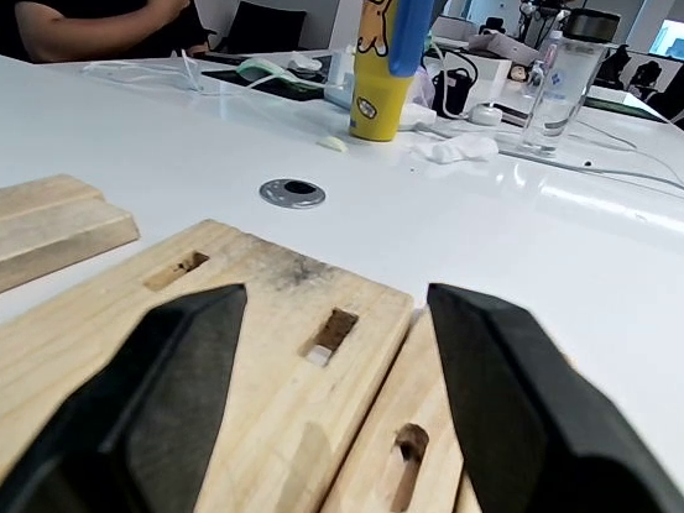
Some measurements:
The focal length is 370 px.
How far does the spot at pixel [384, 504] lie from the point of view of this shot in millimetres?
108

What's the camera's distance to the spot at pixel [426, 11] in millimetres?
414

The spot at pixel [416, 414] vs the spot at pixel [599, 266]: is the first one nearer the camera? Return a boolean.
True

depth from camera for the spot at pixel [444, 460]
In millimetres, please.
123

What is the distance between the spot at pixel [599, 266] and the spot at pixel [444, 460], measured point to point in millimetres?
257

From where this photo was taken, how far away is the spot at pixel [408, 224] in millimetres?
319

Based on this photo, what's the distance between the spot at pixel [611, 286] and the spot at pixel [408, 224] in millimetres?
153

